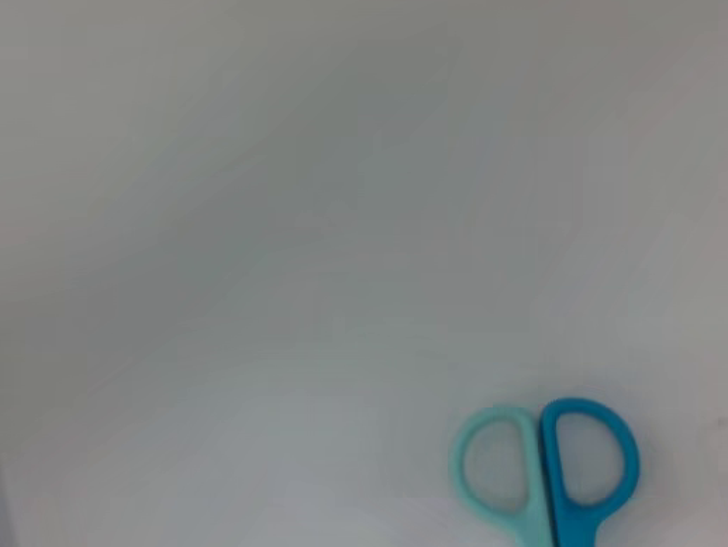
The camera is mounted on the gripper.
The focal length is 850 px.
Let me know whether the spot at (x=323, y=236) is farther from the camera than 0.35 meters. No.
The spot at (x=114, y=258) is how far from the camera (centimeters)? 28.7 centimeters.
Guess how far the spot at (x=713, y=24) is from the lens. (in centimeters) 28.2 centimeters.
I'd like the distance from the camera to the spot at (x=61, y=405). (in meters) 0.276 meters.
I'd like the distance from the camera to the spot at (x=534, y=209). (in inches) 10.7 inches.
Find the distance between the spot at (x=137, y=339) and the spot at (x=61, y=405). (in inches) 1.3 inches.
